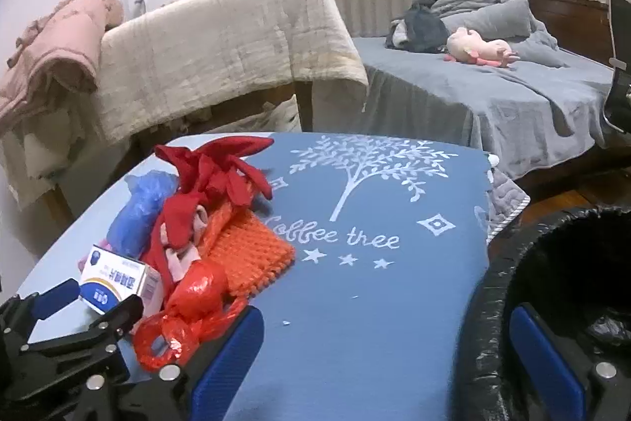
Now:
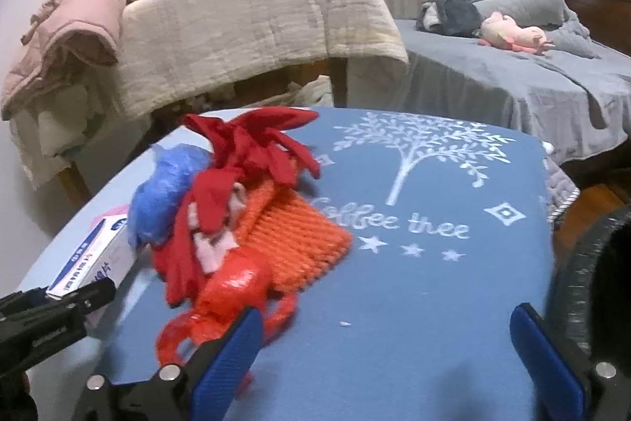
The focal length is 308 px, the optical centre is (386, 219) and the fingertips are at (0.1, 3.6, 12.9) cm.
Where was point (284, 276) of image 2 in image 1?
[237, 284]
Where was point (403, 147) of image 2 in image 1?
[350, 168]
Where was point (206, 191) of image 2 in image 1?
[173, 213]
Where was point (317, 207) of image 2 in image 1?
[270, 225]
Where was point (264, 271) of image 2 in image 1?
[219, 279]
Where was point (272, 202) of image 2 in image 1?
[231, 221]
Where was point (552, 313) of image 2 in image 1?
[471, 312]
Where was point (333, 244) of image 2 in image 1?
[279, 256]
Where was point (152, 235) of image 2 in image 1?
[130, 251]
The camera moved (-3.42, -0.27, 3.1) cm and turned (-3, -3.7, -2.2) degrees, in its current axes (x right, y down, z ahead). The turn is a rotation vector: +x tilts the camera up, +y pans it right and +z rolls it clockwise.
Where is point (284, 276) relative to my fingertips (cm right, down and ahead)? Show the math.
Same point in image 1: (237, 284)
Lens distortion: too large to triangulate
Estimated depth ≈ 17.9 cm
Right of the camera ≈ -6.3 cm
Down from the camera ≈ 3.5 cm
From the fingertips = (right, down, depth) - fingertips = (-6.3, 3.5, 17.9) - (0.1, 3.6, 12.9) = (-6.4, -0.1, 5.0) cm
Between the fingers? no
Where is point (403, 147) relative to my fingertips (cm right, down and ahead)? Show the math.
Same point in image 1: (350, 168)
Lens distortion: small
Corrected for the turn = (350, 168) rotated by (3, 3.7, 2.2) degrees = (372, 151)
Parallax in x = 372 - 403 = -31 px
Pixels from centre = 372 - 386 = -14 px
Depth = (focal length * move right - pixels from centre * move ahead) / parallax = (308 * (-3.42) - (-14) * 3.1) / (-31) = (-1053.36 - (-43.4)) / (-31) = -1009.96 / (-31) = 32.6 cm
Right of the camera = (x - centre x) * depth / focal length = (403 - 386) * 32.6 / 308 = 1.8 cm
Down from the camera = (y - centre y) * depth / focal length = (147 - 219) * 32.6 / 308 = -7.6 cm
From the fingertips = (right, down, depth) - fingertips = (1.8, -7.6, 32.6) - (0.1, 3.6, 12.9) = (1.7, -11.2, 19.7) cm
Between the fingers? no
